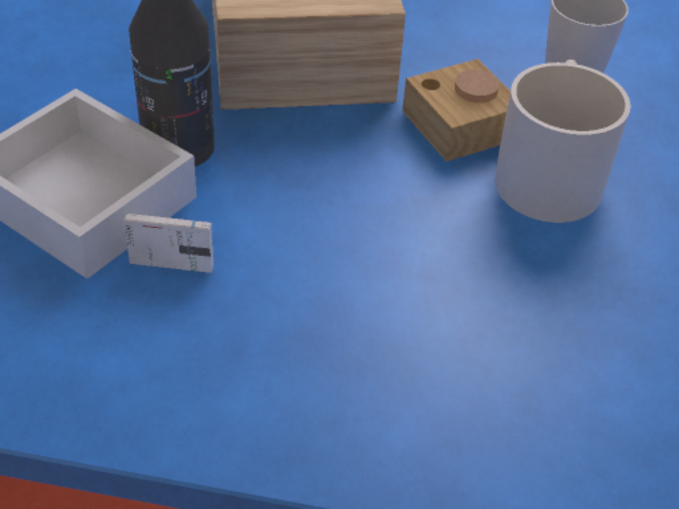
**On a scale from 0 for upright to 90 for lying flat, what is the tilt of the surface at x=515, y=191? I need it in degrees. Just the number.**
1

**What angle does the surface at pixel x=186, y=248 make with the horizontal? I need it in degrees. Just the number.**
90

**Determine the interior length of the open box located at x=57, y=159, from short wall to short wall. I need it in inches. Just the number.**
4.4

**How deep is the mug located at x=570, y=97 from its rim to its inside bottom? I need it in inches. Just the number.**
3.1

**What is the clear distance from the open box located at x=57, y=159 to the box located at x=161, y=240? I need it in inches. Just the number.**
0.3

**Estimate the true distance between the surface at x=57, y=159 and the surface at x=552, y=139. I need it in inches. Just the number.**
14.7

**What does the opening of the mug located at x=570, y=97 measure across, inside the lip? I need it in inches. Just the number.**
3.1

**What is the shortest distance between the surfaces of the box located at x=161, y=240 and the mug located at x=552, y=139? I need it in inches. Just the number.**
9.0

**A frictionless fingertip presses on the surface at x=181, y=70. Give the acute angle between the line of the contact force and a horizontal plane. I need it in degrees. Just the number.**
0

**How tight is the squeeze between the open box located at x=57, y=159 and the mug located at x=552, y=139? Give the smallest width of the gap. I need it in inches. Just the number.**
9.1

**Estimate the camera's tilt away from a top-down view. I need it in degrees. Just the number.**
45

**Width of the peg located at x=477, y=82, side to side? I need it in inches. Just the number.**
1.4

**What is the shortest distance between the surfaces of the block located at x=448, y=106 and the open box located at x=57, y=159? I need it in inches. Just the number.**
7.7

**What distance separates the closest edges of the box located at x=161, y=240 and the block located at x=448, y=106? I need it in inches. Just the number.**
8.4

